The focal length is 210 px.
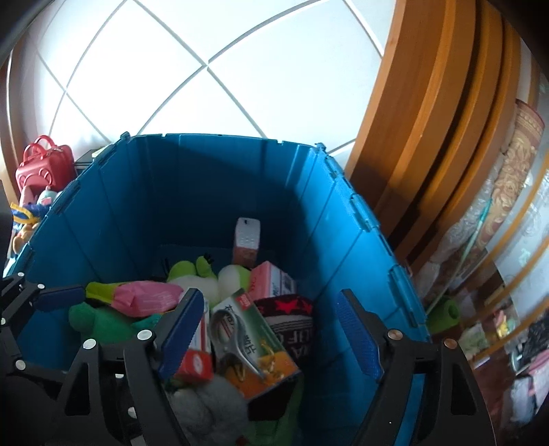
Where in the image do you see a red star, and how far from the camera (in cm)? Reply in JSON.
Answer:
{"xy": [284, 306], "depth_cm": 27.5}

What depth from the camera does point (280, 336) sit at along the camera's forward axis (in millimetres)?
249

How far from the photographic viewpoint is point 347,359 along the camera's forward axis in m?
0.21

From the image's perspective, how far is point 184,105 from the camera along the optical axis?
483mm

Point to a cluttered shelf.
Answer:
(498, 326)

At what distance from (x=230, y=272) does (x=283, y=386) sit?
0.763ft

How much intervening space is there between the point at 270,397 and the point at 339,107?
647mm

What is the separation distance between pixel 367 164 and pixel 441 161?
24.6 cm

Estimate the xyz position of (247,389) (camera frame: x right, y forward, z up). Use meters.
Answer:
(-0.026, 0.194, -0.178)

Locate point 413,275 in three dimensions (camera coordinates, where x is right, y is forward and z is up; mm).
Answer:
(623, 756, -179)

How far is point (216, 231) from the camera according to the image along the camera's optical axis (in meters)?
0.50

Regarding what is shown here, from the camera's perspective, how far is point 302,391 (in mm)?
279

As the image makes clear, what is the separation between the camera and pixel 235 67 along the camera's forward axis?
41.6cm

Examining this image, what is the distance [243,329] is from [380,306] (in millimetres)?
165

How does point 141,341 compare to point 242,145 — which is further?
point 242,145

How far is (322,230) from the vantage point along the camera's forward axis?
0.33 m

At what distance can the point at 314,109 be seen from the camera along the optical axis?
496 millimetres

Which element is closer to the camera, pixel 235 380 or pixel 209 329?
pixel 235 380

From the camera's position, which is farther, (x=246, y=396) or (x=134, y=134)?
(x=134, y=134)
